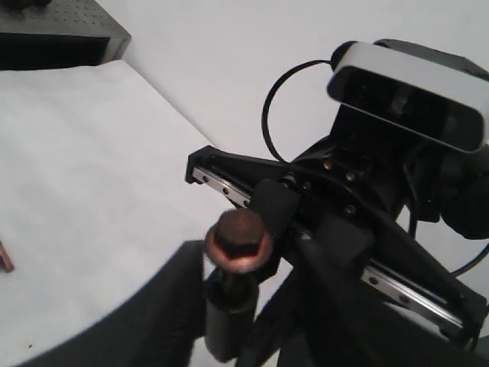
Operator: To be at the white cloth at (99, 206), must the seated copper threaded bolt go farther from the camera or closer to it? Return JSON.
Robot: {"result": "farther"}
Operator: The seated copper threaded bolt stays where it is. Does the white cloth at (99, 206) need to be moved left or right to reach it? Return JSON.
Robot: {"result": "right"}
